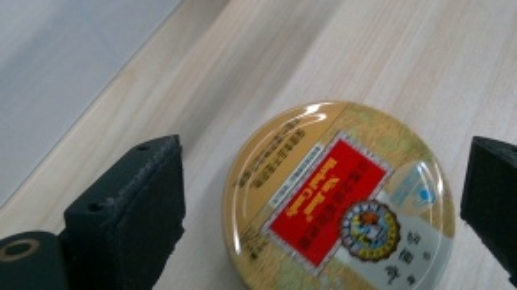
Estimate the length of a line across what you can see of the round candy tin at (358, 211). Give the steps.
True size ≈ 6.8 cm
Edge pixels: (229, 244), (449, 189)
Apparent size = √((449 − 229)² + (244 − 189)²) = 227 px
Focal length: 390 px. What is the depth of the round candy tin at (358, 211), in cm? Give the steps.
Depth = focal length × true size / apparent size = 390 × 6.8 / 227 = 11.7 cm
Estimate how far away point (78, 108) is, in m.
0.15
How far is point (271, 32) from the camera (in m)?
0.17
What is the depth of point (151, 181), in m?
0.08
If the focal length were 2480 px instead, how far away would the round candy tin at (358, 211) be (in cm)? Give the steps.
Depth = focal length × true size / apparent size = 2480 × 6.8 / 227 = 74.3 cm
